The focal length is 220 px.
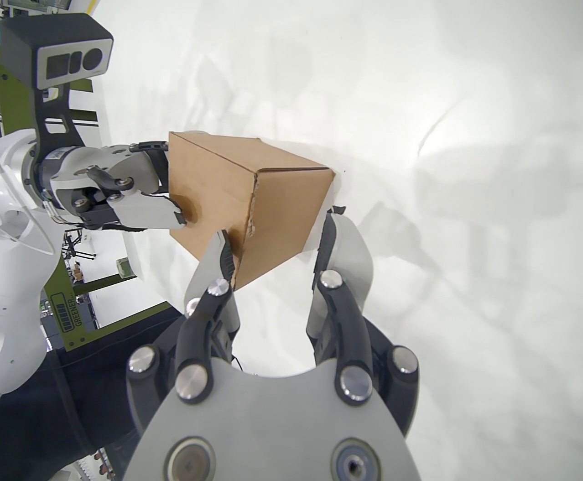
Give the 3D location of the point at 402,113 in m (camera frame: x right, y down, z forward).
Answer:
(0.065, -0.075, 0.124)

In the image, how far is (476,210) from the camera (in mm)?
117

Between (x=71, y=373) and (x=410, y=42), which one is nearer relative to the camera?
(x=410, y=42)

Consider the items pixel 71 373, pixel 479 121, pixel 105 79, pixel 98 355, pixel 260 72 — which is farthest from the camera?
pixel 98 355

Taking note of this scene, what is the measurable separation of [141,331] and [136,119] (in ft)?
2.300

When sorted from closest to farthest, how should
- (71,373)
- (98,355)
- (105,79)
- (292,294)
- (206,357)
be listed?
(206,357), (292,294), (105,79), (71,373), (98,355)

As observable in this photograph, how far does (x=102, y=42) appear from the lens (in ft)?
0.438

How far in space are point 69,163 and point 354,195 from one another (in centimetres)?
22.5

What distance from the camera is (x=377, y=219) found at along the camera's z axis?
0.152 meters

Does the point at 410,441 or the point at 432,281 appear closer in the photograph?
the point at 432,281

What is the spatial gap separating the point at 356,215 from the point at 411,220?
37 millimetres

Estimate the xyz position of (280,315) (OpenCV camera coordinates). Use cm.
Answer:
(-1.4, 8.3, 24.4)

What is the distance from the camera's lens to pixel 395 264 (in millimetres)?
153

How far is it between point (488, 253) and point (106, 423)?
0.922 m

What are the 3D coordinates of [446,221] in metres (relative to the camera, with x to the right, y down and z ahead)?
(0.090, -0.011, 0.127)

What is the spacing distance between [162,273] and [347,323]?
467 mm

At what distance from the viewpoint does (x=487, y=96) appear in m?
0.100

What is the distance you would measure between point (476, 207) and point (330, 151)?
0.096 m

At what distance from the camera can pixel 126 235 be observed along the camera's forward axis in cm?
53.8

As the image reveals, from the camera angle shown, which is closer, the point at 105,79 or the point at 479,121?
the point at 479,121

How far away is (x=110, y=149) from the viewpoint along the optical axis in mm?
181

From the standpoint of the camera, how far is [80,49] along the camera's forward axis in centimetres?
12.3

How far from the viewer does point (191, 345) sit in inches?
2.56
